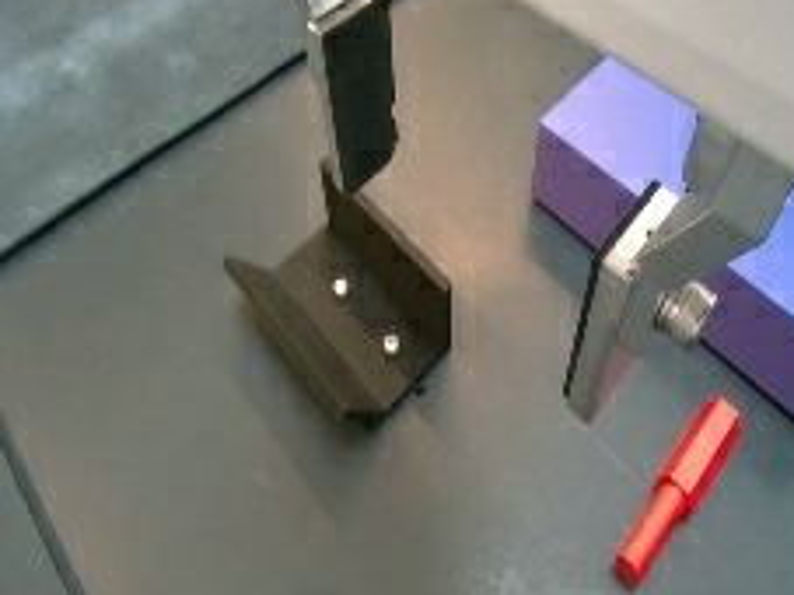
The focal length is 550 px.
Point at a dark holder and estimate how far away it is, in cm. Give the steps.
Position in the image: (358, 309)
Endpoints: (299, 252), (420, 378)
Size in the image = sqrt((420 - 299)^2 + (378 - 252)^2) = 175 px
Physical size: about 11.6 cm
Depth = focal length * physical size / size in the image = 550 * 11.6 / 175 = 36.5 cm
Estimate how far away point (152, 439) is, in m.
0.330
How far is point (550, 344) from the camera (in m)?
0.358
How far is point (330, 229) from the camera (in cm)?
39.4
